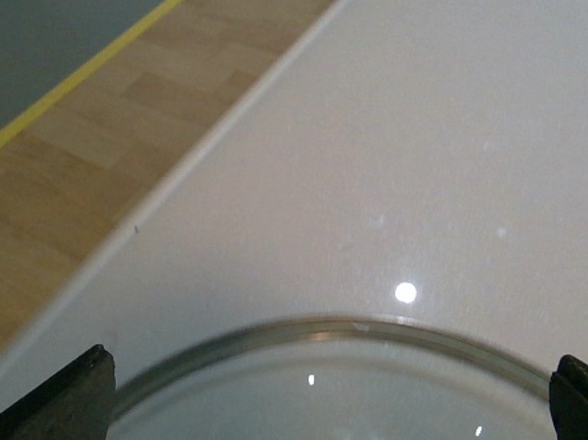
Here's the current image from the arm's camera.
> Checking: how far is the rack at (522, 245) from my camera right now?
This image doesn't seem to have a rack in it.
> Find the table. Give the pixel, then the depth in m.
(495, 129), 0.289 metres
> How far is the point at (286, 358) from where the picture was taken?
0.208 metres
